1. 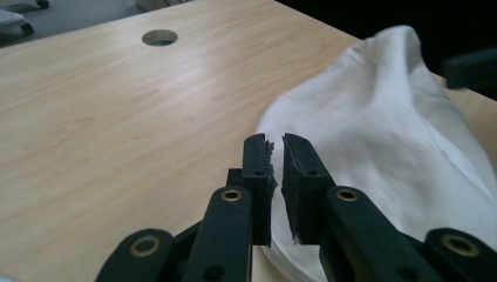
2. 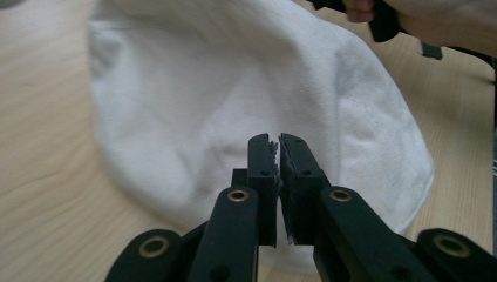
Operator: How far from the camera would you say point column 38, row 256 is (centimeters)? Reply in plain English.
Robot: Looks like 13.3 cm.
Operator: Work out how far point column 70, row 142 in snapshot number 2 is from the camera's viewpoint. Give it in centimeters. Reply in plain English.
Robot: Maybe 17.9 cm.
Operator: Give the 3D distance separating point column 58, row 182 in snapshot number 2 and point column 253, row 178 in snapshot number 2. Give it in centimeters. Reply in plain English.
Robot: It comes to 14.8 cm.
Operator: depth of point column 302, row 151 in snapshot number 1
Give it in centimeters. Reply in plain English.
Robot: Looks like 9.1 cm.
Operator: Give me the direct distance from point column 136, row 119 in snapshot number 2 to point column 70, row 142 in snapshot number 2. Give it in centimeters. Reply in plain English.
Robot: 5.4 cm or so.
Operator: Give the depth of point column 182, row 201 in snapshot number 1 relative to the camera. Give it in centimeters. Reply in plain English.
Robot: That's 19.7 cm.
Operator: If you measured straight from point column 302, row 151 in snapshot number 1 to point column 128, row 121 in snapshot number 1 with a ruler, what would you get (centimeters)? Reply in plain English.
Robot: Looks like 21.1 cm.
